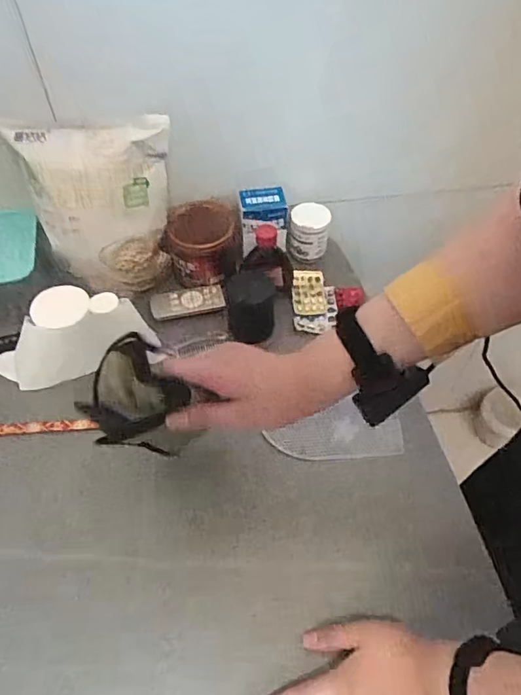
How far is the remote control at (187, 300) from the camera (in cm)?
76.9
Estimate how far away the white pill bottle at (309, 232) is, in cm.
80.7
